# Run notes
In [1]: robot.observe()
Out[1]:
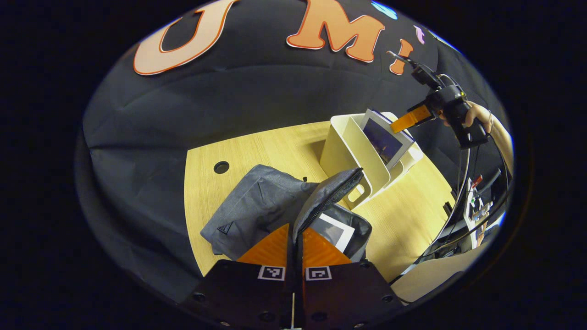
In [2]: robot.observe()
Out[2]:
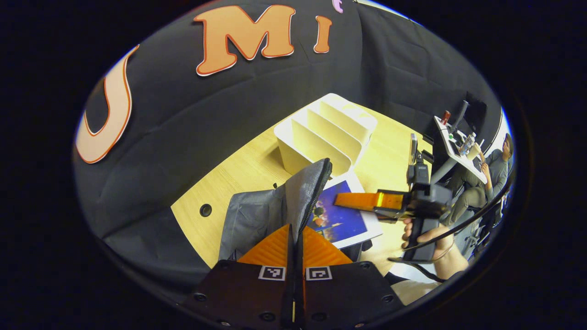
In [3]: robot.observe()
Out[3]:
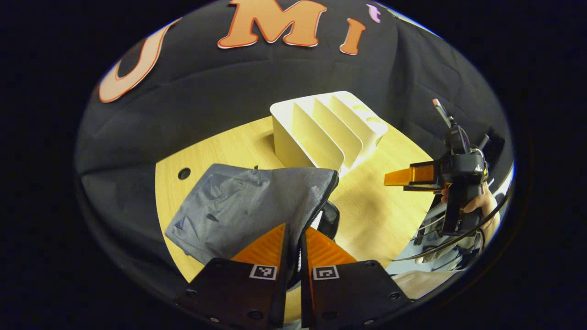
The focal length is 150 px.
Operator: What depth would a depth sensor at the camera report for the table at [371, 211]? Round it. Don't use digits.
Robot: Thirty-nine centimetres.
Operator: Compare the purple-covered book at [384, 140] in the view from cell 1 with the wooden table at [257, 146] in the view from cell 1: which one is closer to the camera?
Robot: The purple-covered book.
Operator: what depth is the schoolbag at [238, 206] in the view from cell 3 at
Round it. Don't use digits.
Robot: Thirty-four centimetres.
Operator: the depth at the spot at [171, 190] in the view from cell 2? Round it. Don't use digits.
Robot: Forty-three centimetres.
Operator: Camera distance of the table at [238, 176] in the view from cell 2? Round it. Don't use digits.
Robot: Fifty-six centimetres.
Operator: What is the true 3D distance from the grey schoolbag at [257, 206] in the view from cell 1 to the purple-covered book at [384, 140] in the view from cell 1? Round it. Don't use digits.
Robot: Forty-one centimetres.
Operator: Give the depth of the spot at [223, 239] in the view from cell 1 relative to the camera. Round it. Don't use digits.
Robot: Twenty-nine centimetres.
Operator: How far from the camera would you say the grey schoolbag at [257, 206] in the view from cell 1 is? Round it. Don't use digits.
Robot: Thirty-seven centimetres.
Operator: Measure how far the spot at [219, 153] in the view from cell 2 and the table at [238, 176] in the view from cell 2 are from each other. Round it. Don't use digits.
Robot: Fourteen centimetres.
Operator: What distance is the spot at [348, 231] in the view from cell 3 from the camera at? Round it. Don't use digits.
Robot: Thirty-five centimetres.
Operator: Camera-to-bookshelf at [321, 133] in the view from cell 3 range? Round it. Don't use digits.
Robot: Thirty-nine centimetres.
